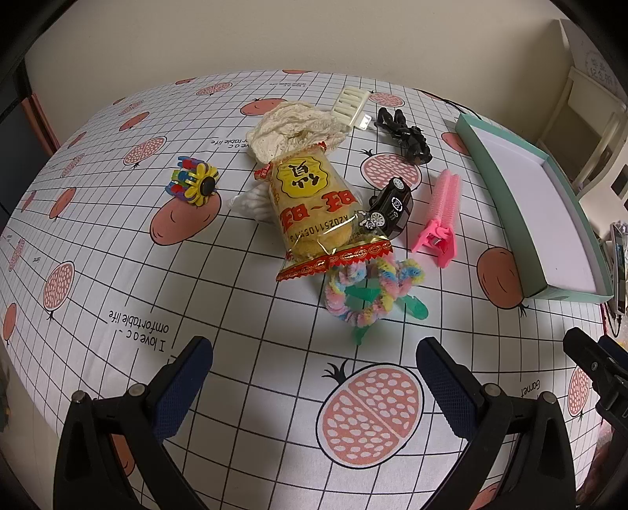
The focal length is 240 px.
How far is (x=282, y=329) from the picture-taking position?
6.67 inches

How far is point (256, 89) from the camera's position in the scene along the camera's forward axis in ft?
1.250

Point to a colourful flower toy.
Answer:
[194, 183]

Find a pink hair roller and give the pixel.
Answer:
(442, 212)

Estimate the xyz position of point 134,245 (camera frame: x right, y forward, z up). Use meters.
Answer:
(-0.185, 0.199, 0.025)

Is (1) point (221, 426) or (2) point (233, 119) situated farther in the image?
(2) point (233, 119)

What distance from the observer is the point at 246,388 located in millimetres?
148

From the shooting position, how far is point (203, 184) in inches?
8.02

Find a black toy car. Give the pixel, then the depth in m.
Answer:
(389,208), 0.176 m

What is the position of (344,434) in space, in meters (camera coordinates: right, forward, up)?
(0.021, 0.135, -0.110)

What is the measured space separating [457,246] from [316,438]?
0.210 meters

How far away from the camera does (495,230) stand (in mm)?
222

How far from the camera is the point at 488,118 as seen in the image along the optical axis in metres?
0.347

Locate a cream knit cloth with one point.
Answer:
(294,126)

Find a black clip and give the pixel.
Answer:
[404, 133]

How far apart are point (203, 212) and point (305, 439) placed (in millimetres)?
217

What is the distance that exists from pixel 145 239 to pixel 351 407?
0.787 feet

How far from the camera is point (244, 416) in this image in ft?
0.454

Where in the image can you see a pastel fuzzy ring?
(369,290)

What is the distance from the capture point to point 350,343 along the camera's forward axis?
16.5 cm

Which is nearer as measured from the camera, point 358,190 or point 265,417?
point 265,417

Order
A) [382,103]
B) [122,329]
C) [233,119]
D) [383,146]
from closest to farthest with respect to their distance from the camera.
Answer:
[122,329] < [383,146] < [233,119] < [382,103]

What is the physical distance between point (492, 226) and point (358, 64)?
0.460 metres
